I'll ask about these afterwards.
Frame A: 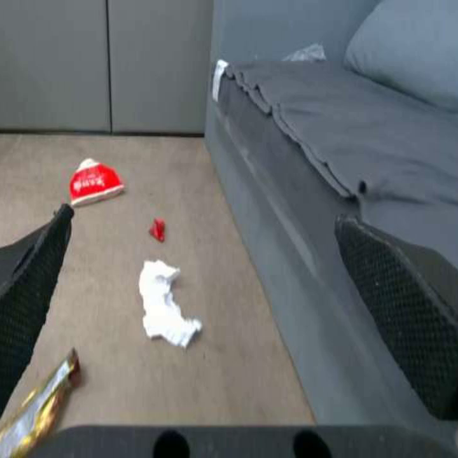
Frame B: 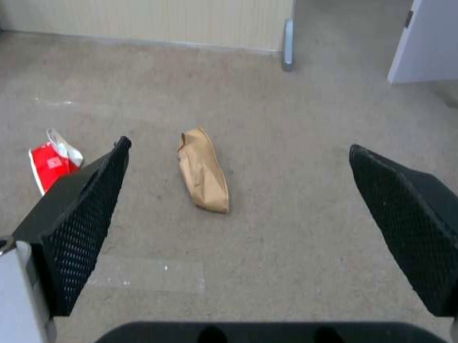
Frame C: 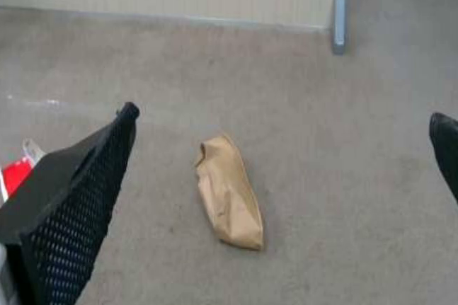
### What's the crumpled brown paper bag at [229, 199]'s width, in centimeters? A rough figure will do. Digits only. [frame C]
8

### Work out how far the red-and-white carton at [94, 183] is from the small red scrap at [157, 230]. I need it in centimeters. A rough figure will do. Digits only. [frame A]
24

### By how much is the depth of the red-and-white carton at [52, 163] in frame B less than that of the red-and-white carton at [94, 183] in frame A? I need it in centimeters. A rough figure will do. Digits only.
34

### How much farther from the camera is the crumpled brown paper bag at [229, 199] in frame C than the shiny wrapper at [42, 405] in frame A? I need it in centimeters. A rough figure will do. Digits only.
9

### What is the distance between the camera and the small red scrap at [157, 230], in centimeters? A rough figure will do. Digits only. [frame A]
83

